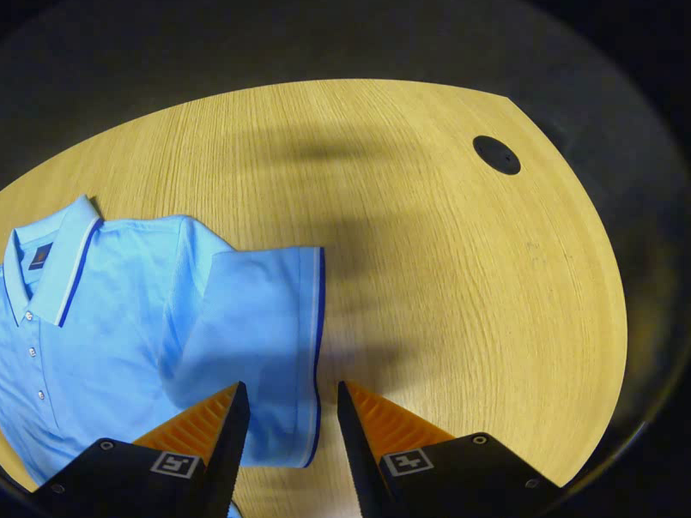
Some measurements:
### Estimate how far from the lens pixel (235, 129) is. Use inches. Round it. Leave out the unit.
8

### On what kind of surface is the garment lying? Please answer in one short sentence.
It is lying on a light brown tabletop with a wood grain.

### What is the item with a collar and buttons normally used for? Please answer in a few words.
Wearing on the upper body

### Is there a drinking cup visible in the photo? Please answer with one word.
No

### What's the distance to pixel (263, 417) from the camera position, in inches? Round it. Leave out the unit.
5

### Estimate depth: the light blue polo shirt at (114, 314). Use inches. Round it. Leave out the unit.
5

